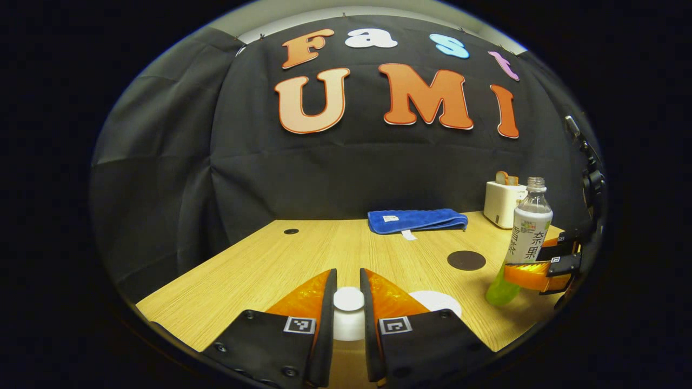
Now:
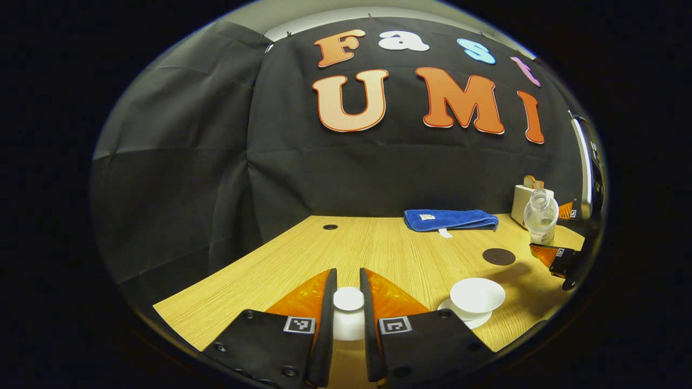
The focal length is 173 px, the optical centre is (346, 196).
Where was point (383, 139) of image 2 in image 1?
[342, 139]
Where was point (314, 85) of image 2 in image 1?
[276, 87]
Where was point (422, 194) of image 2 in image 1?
[385, 194]
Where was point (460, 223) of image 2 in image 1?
[425, 224]
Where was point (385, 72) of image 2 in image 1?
[346, 70]
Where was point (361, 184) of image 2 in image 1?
[322, 186]
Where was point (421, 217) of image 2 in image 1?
[385, 219]
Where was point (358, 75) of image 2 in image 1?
[319, 75]
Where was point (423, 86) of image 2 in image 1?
[385, 82]
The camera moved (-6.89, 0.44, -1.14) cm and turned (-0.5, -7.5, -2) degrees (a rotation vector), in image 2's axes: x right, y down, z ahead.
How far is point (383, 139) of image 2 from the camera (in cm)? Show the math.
Same point in image 1: (342, 139)
Lens distortion: too large to triangulate
Depth ≈ 63.5 cm
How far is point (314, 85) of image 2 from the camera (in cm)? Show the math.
Same point in image 1: (276, 87)
Lens distortion: too large to triangulate
Depth ≈ 61.0 cm
